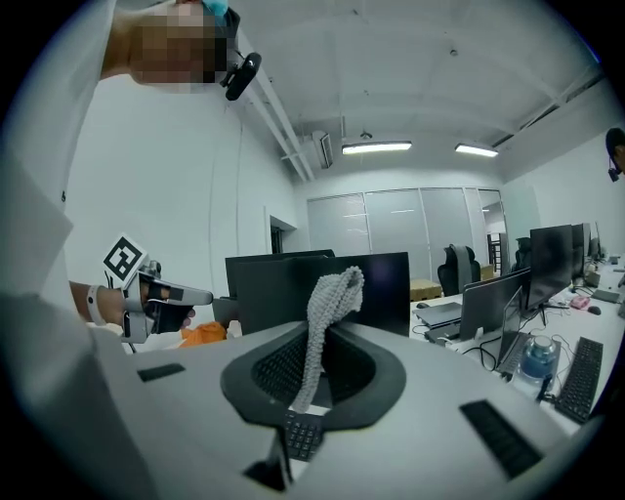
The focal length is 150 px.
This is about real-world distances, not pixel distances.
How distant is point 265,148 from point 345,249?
2236 millimetres

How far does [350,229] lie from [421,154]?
2405mm

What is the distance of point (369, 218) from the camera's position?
9.155 feet

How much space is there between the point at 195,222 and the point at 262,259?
0.62 m

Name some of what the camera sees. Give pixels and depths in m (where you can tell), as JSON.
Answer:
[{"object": "monitor", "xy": [386, 284], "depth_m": 0.333}, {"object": "cloth", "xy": [327, 313]}]

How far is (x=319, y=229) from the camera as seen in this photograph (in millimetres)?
2986

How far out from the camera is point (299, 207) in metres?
3.06

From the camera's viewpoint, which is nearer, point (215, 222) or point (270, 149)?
point (215, 222)

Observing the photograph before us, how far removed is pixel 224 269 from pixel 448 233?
374.5 centimetres

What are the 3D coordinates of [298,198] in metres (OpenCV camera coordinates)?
(-0.373, -1.071, 3.078)

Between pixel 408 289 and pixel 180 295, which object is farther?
pixel 408 289

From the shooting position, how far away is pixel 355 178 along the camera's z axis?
112.90 inches

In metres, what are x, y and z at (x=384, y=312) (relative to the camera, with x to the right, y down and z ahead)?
(0.168, 0.156, 0.329)

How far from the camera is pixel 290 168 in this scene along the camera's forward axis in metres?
3.00

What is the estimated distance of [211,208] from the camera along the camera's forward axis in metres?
1.00

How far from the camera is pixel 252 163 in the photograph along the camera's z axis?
158.8cm

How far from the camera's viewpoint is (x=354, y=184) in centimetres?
286.8

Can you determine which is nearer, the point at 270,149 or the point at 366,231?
the point at 270,149
